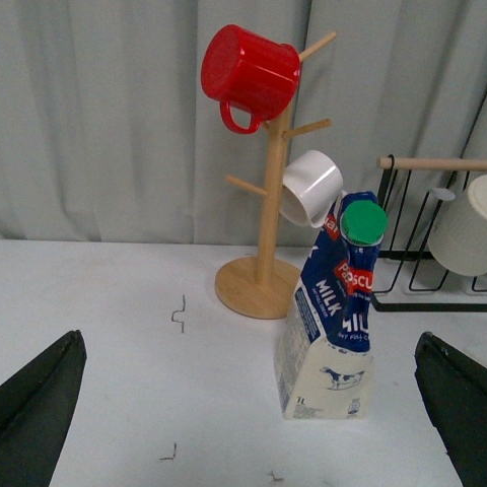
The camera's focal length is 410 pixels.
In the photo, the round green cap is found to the right of the gripper.
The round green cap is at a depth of 280 mm.
